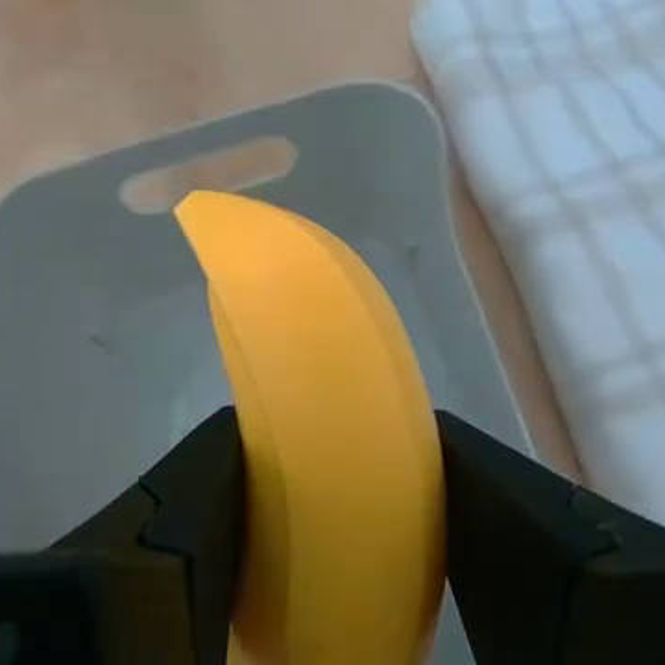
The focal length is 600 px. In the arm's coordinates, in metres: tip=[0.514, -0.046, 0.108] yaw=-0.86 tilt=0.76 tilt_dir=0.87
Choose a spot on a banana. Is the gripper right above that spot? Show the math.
Banana: pixel (314, 351)
Going straight down, the gripper lands at: (347, 442)
Offset right in the picture ≈ -0.002 m
Offset up in the picture ≈ 0.008 m
Picture right, in the arm's axes = (cos(yaw), sin(yaw)) = (cos(-0.86), sin(-0.86)) = (0.652, -0.758)
Picture up, in the arm's axes = (-sin(yaw), cos(yaw)) = (0.758, 0.652)
Move = offset right * picture right + offset up * picture up = -0.002 * (0.652, -0.758) + 0.008 * (0.758, 0.652) = (0.005, 0.007) m
Goal = tip + move = (0.514, -0.046) + (0.005, 0.007) = (0.519, -0.039) m
Distance to move = sqrt(0.005^2 + 0.007^2) = 0.009 m
Lined up (within 0.02 m)? 0.009 < 0.02, so yes
